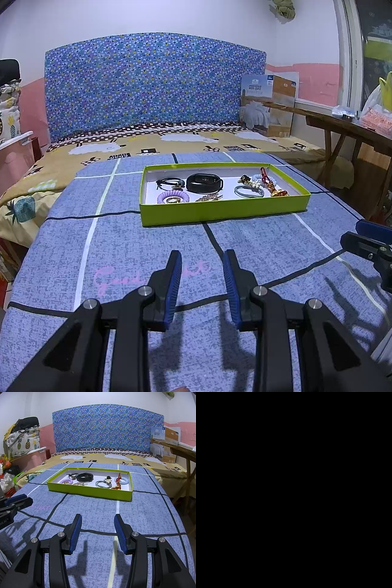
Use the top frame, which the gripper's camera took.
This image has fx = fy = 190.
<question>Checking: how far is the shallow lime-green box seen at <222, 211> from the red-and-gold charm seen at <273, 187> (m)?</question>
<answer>0.144 m.</answer>
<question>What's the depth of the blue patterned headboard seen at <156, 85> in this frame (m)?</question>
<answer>1.261 m.</answer>
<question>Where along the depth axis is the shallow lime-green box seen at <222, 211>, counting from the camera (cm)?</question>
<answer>25.4 cm.</answer>
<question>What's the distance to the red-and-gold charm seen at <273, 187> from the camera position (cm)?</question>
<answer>33.5 cm.</answer>
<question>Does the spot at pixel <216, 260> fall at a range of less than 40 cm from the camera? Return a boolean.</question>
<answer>True</answer>
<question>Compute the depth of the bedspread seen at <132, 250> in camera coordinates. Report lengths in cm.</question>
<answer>20.2 cm.</answer>
